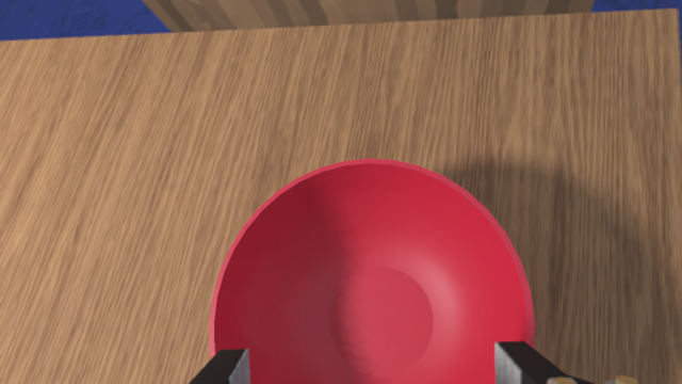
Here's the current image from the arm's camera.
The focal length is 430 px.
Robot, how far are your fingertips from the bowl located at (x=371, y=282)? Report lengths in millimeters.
135 mm
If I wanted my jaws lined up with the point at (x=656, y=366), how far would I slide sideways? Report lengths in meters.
0.151 m right
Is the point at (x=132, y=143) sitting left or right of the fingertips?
left
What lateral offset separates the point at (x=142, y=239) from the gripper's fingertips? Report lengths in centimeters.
17.4 cm left
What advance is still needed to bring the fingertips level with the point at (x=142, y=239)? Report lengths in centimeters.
20.1 cm
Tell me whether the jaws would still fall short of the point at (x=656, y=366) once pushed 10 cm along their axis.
nope
